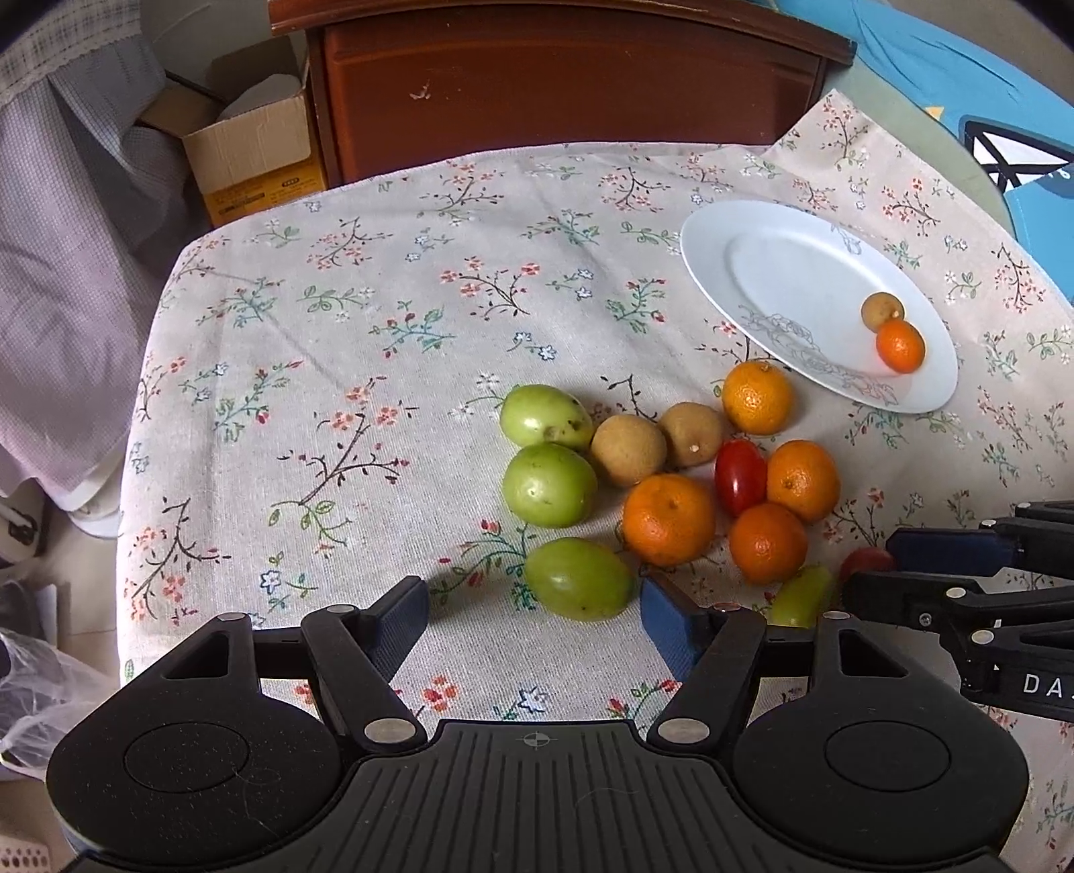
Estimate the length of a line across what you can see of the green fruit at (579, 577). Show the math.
Physical size ~ 2.5 cm
Edges: (566, 617), (591, 542)
Size in pixels = sqrt((591 - 566)**2 + (617 - 542)**2) = 79 px
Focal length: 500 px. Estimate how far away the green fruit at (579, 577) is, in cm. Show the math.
Distance from the camera = focal length * physical size / size in pixels = 500 * 2.5 / 79 = 15.8 cm
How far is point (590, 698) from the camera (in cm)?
14.9
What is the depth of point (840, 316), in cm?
26.5
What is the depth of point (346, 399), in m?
0.212
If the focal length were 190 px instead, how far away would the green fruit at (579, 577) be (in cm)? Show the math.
Distance from the camera = focal length * physical size / size in pixels = 190 * 2.5 / 79 = 6.0 cm
